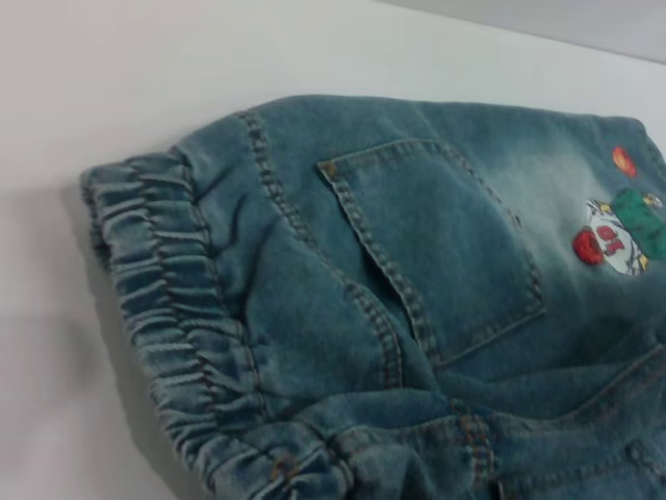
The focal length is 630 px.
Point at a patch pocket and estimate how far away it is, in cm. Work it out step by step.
Pixel: (433, 226)
Opposite edges: (390, 143), (498, 337)
Size in the image = √((498 - 390)² + (337 - 143)²) = 222 px
Physical size ≈ 12.2 cm
Distance from the camera = focal length · physical size / size in the image = 630 · 12.2 / 222 = 34.6 cm
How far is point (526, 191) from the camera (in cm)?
41.7
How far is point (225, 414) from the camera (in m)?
0.235
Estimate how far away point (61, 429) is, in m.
0.222
